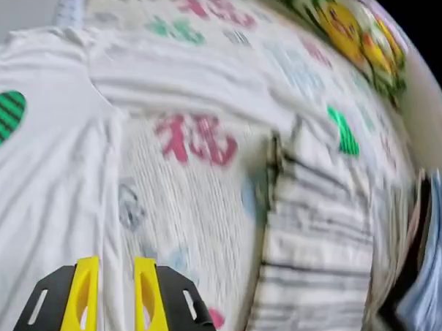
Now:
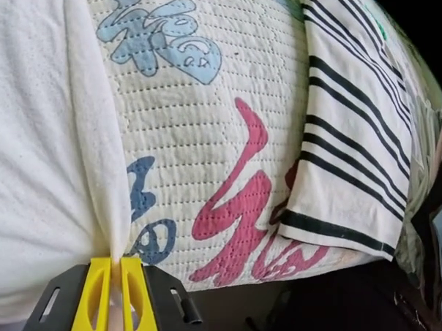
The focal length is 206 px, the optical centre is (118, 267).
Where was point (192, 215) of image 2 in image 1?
out of view
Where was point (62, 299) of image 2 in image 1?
moved
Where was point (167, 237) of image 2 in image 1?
out of view
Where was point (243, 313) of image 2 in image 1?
out of view
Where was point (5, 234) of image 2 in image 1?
out of view
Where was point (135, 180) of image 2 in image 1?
out of view
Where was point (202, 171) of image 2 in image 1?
out of view
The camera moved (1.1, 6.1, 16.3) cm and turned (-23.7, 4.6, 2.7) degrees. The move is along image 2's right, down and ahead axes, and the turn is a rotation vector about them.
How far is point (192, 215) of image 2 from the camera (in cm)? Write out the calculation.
In image 1: out of view, so can't triangulate
Depth by eye ≈ 14.4 cm
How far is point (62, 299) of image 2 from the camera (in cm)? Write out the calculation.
In image 1: it moved, so can't triangulate
Depth by eye ≈ 9.0 cm
